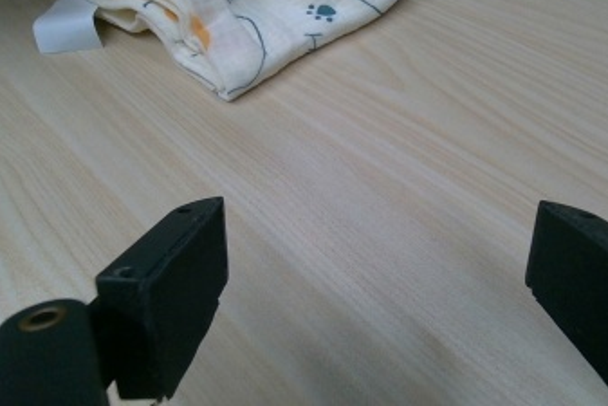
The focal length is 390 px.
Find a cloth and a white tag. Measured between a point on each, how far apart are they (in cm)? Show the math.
Cloth: pixel (255, 15), depth ~ 20.0 cm
White tag: pixel (67, 22), depth ~ 19.0 cm
Offset in the image plane ~ 9.1 cm
Depth offset = 20.0 - 19.0 = 1.0 cm
Distance = sqrt(offset in the image plane**2 + depth offset**2) = sqrt(9.1**2 + 1.0**2) = 9.2 cm
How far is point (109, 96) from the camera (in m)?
0.180
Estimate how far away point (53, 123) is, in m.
0.170
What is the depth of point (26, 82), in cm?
18.2
